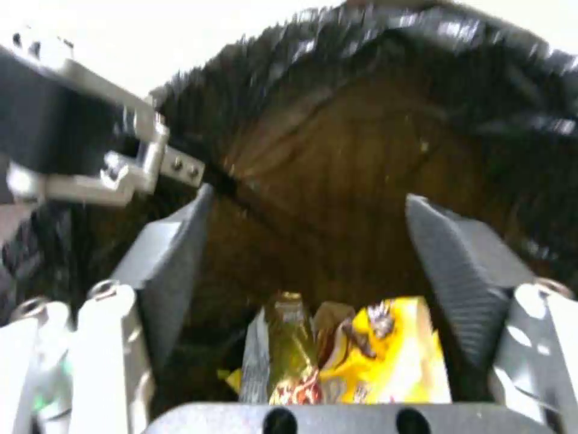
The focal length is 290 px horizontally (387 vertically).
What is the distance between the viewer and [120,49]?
45.0 centimetres

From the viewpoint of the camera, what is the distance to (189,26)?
0.451 meters

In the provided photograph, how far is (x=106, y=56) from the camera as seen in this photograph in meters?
0.450

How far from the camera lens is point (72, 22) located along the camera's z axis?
430 millimetres

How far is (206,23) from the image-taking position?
454 mm

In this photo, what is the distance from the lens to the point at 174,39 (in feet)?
1.494

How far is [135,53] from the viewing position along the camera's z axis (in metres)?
0.455
